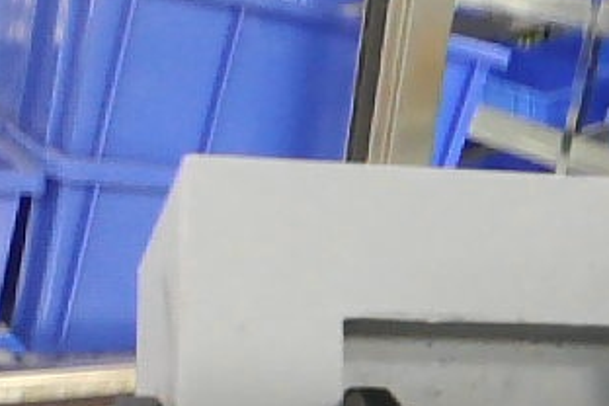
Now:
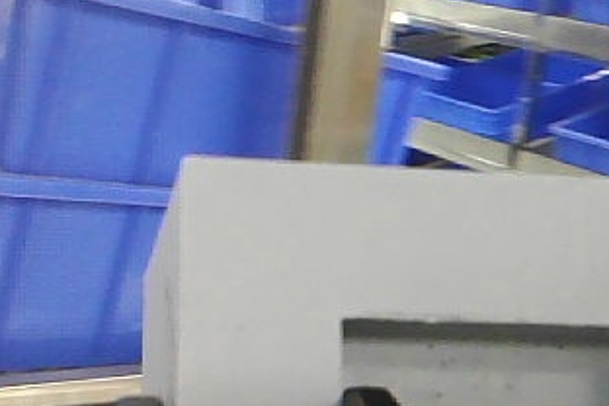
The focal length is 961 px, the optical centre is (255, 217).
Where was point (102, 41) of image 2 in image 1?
[164, 26]
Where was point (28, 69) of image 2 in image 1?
[91, 53]
